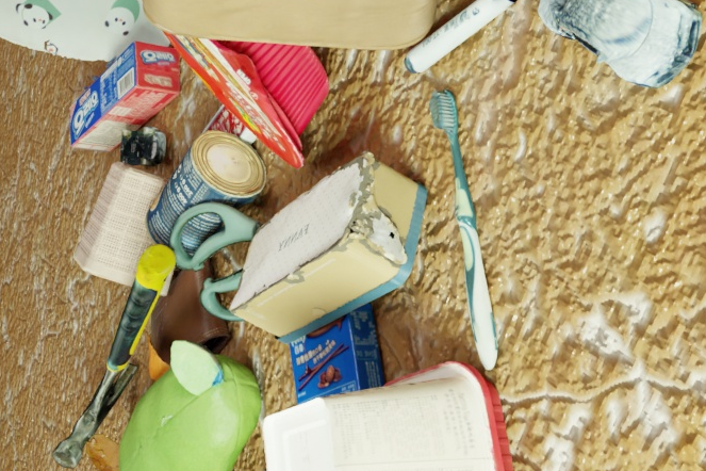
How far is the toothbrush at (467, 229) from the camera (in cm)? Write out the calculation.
Opposite edges: (440, 91), (490, 371)
True span parallel to the image plane ≈ 18.4 cm
Span in the image = √((490 - 440)² + (371 - 91)²) = 284 px
Focal length ≈ 980 px
Depth = focal length × true span / span in the image = 980 × 18.4 / 284 = 63.5 cm
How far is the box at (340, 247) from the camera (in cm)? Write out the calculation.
Opposite edges: (231, 310), (426, 191)
True span parallel to the image plane ≈ 16.8 cm
Span in the image = √((426 - 231)² + (310 - 191)²) = 228 px
Depth = focal length × true span / span in the image = 980 × 16.8 / 228 = 72.2 cm
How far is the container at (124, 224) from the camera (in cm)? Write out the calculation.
Opposite edges: (146, 171), (101, 278)
True span parallel to the image plane ≈ 11.8 cm
Span in the image = √((146 - 101)² + (278 - 171)²) = 116 px
Depth = focal length × true span / span in the image = 980 × 11.8 / 116 = 99.7 cm
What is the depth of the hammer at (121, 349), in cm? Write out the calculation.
Opposite edges: (168, 247), (69, 468)
True span parallel to the image plane ≈ 24.0 cm
Span in the image = √((168 - 69)² + (468 - 247)²) = 242 px
Depth = focal length × true span / span in the image = 980 × 24.0 / 242 = 97.2 cm
